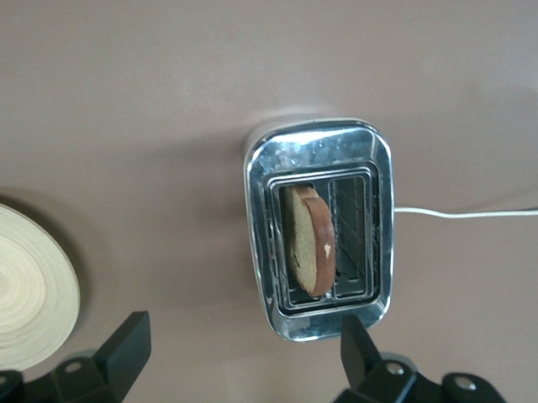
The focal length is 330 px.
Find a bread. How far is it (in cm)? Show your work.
Pixel: (308, 239)
Edges: (306, 185), (313, 295)
Size in pixels = sqrt((313 - 306)^2 + (295 - 185)^2) = 110 px
True size: about 10.8 cm
Depth = focal length * true size / size in pixels = 330 * 10.8 / 110 = 32.4 cm
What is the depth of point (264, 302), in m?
0.36
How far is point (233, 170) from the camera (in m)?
0.50
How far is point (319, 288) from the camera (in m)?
0.31
